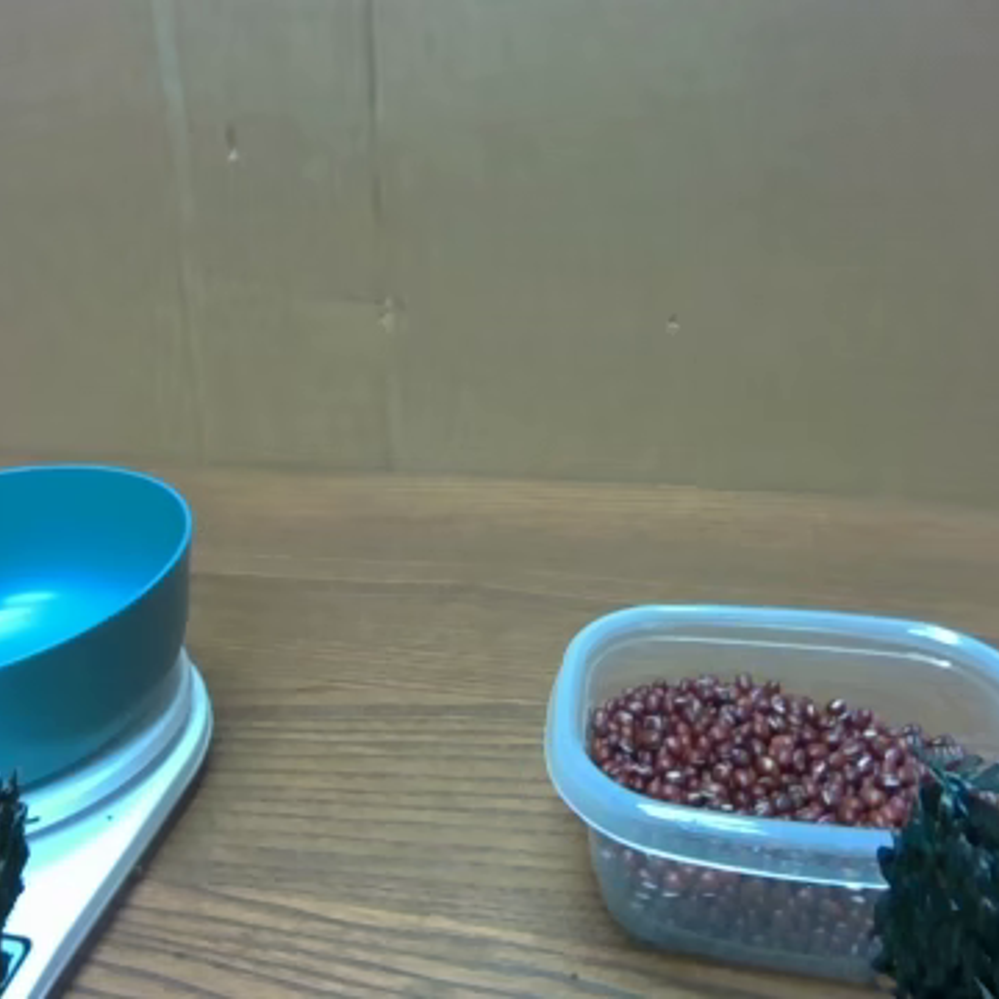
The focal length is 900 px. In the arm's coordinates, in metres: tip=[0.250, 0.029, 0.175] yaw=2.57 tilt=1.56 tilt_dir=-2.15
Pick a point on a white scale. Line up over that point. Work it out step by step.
White scale: at (101, 806)
Where the gripper would land: below the picture
Gap right in the picture ~ -0.136 m
Gap up in the picture ~ 0.172 m
Picture right, in the arm's axes = (cos(yaw), sin(yaw)) = (cos(2.57), sin(2.57)) = (-0.841, 0.541)
Picture up, in the arm's axes = (-sin(yaw), cos(yaw)) = (-0.541, -0.841)
Move = gap right * picture right + gap up * picture up = -0.136 * (-0.841, 0.541) + 0.172 * (-0.541, -0.841) = (0.021, -0.218) m
Goal = tip + move = (0.250, 0.029) + (0.021, -0.218) = (0.271, -0.189) m
Distance to move = sqrt(0.021**2 + (-0.218)**2) = 0.219 m
Lined up before the move (within 0.02 m)? 0.219 >= 0.02, so no
